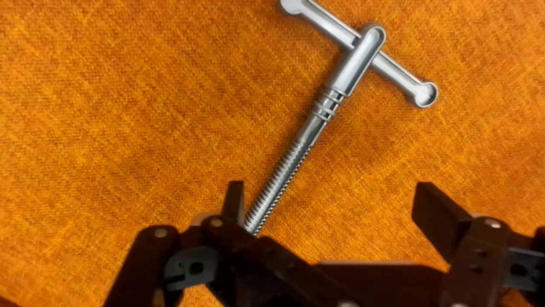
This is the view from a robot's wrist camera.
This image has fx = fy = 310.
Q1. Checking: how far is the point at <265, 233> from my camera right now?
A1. 22.0 centimeters

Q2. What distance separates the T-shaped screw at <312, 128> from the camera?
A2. 19.3 centimeters

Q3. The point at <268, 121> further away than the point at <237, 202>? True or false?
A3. true

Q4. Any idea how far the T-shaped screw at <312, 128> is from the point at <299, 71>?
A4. 3.5 centimeters

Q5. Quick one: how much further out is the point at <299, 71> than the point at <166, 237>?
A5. 8.5 centimeters

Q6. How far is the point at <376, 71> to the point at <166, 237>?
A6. 15.2 centimeters

